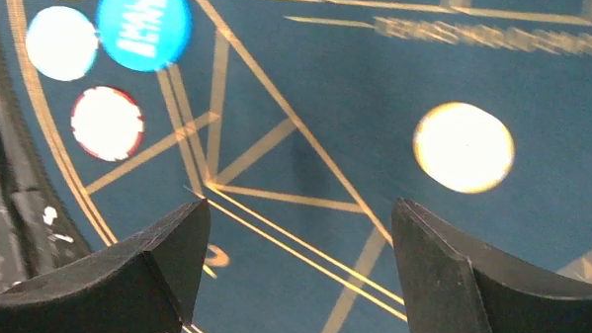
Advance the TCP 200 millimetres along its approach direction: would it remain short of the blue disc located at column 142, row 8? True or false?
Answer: false
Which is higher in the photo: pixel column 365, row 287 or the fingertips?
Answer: The fingertips are higher in the photo.
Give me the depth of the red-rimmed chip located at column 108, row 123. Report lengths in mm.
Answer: Looks like 238 millimetres.
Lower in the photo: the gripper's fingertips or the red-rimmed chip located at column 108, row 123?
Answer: In the photo, the gripper's fingertips appear lower than the red-rimmed chip located at column 108, row 123.
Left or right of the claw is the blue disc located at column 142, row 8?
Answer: Hmm, left.
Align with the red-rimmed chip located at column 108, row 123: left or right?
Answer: Looks like left.
